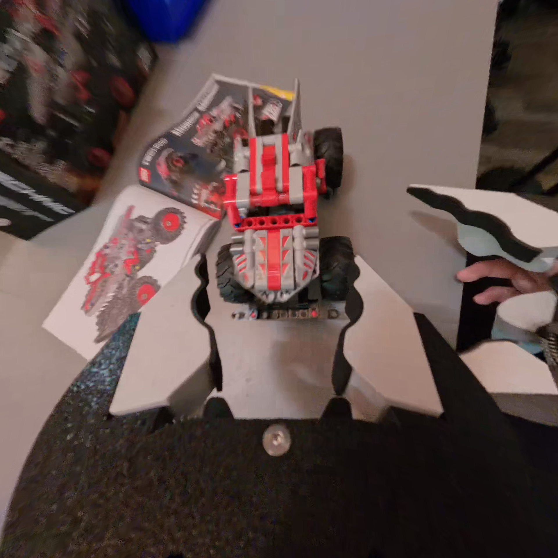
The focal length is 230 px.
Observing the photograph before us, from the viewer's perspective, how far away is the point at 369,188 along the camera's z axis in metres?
0.25

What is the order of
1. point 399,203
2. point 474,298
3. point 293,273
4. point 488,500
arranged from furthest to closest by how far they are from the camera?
1. point 399,203
2. point 474,298
3. point 293,273
4. point 488,500

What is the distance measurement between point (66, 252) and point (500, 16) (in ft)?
6.88

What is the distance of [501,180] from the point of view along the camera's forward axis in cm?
94.6

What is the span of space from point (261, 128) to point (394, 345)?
18.0cm

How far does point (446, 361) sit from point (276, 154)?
13.5cm

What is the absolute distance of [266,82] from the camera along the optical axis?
0.31 metres

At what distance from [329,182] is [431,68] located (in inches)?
8.37

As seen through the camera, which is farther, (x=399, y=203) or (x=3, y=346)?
(x=3, y=346)

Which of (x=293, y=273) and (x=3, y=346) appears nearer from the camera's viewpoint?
(x=293, y=273)

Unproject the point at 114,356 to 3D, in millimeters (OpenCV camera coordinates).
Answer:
(-51, 24, 72)

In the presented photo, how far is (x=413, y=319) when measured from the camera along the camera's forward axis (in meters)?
0.09

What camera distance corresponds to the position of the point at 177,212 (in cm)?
26.5

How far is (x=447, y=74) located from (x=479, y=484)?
15.53 inches

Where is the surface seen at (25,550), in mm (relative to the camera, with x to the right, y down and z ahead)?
(-43, 46, 40)

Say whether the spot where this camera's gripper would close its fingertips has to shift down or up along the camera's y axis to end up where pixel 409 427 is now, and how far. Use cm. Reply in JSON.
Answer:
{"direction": "down", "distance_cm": 5.0}

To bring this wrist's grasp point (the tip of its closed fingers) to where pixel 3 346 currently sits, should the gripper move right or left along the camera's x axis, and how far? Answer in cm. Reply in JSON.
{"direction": "left", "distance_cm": 31.2}

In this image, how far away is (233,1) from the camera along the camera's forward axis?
368 mm

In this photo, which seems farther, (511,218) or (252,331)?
(252,331)

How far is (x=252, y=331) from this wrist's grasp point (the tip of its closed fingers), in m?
0.11

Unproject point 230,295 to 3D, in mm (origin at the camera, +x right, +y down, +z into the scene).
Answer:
(-40, 13, 194)

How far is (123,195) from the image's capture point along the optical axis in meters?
0.28

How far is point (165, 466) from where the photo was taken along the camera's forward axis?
4.6 centimetres

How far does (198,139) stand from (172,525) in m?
0.34

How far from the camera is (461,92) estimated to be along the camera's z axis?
0.873ft

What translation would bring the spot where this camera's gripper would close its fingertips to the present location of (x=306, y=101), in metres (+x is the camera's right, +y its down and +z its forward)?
(0.034, -0.209, 0.143)

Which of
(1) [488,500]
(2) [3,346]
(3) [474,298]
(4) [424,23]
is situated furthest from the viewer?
(4) [424,23]
